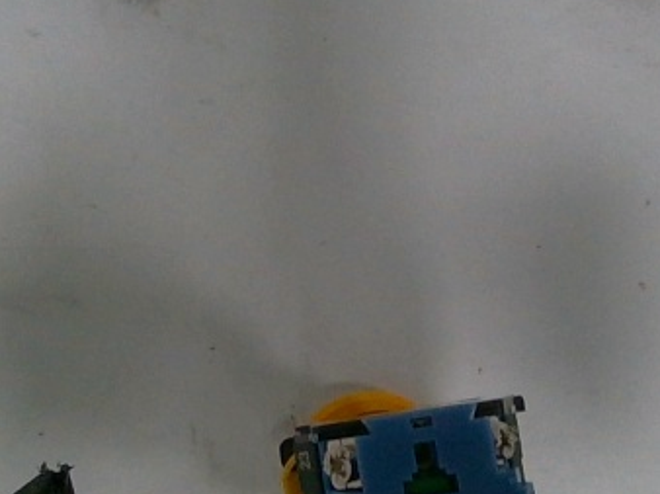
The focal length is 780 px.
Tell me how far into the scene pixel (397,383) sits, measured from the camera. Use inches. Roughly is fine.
I'd say 8 inches.
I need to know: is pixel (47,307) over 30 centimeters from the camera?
No
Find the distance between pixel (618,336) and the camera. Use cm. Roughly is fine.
The depth is 20 centimeters.
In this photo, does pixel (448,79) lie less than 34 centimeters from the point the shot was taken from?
Yes
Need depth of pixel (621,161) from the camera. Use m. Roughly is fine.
The camera is 0.21 meters from pixel (621,161).
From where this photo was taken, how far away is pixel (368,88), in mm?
Approximately 210 millimeters.
